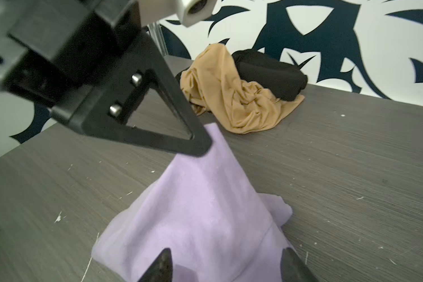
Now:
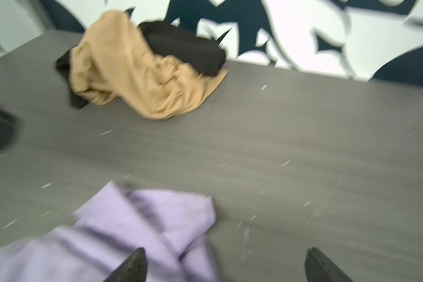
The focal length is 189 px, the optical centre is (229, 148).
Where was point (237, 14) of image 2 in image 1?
[322, 44]
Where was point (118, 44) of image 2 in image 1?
[216, 70]
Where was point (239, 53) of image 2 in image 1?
[319, 79]
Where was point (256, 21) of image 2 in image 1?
[342, 50]
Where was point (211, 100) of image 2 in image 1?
[286, 122]
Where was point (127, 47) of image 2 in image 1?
[222, 72]
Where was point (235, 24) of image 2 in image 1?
[318, 54]
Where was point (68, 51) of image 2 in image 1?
[180, 73]
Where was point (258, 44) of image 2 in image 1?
[342, 71]
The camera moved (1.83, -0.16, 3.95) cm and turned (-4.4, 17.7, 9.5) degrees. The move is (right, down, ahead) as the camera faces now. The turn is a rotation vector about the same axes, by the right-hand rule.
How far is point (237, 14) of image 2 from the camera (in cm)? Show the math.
In image 1: (322, 44)
Lens distortion: small, but non-square pixels can throw off triangulation
Estimated depth ≈ 50.0 cm
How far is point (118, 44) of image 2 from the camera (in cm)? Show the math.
In image 1: (216, 70)
Lens distortion: small, but non-square pixels can throw off triangulation
Estimated depth ≈ 37.1 cm
